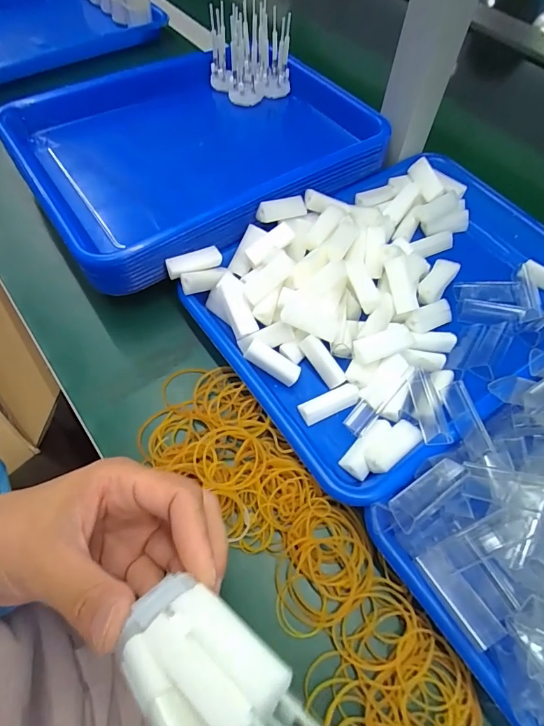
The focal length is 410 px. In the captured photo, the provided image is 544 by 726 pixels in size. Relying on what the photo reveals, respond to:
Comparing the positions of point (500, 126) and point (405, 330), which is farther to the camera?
point (500, 126)

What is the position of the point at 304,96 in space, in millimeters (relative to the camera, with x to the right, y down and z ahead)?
(38, -309, 471)

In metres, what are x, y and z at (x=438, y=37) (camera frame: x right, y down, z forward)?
(0.154, -0.301, 0.376)

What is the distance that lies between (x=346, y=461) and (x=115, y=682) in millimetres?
273

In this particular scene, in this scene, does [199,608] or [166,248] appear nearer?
[199,608]

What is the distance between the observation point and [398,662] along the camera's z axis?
0.790ft

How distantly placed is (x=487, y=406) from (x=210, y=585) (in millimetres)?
242

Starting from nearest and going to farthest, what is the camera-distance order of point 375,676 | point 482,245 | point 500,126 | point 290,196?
point 375,676, point 290,196, point 482,245, point 500,126

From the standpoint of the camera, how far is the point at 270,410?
0.981 feet

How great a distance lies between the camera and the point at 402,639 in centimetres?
24.5

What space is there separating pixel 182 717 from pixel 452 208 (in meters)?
0.44

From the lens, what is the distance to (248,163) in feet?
1.74

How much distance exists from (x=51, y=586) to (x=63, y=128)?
1.512ft

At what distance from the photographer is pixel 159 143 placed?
1.611ft

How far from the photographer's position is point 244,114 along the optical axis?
47.7 centimetres

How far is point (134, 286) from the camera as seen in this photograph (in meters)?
0.35

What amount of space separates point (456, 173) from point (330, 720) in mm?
480

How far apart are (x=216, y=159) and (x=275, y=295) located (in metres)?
0.29

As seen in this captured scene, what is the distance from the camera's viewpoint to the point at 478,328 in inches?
14.00

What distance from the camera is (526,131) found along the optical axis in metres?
1.03

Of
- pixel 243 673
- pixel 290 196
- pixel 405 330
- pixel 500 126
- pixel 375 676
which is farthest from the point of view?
pixel 500 126

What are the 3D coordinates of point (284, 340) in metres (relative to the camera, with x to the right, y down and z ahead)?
(0.010, -0.018, 0.328)

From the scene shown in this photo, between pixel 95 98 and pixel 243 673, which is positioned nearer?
pixel 243 673
